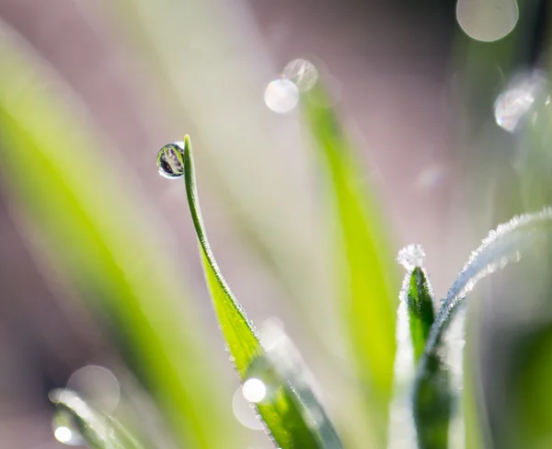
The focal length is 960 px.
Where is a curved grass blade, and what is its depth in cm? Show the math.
Position in the image: (357, 259)
Opposite edges: (318, 83), (382, 444)
Size in pixels = √((382 - 318)² + (444 - 83)²) = 367 px
Actual size ≈ 2.3 cm
Distance = focal length × actual size / size in pixels = 960 × 2.3 / 367 = 6.0 cm
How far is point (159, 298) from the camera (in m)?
0.06
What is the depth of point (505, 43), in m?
0.07
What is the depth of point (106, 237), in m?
0.06
